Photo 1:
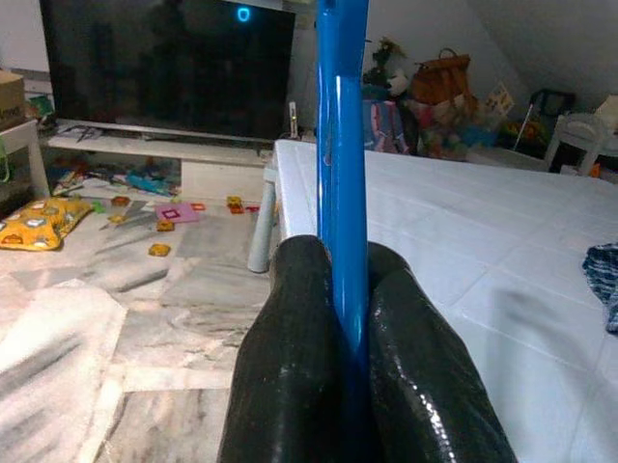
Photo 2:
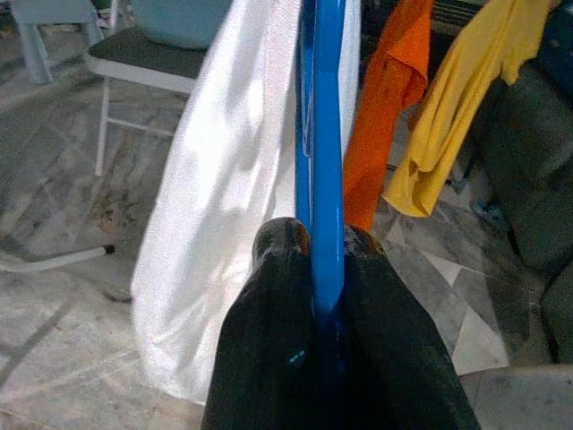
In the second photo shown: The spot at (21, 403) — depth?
74.1 centimeters.
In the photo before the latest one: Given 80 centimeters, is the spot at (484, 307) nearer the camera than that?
Yes.
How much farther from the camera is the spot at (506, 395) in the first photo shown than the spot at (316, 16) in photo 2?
16.5 centimeters.
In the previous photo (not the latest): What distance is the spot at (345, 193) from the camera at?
8.1 centimeters.
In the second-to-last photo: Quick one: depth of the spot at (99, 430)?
92.6 centimeters.
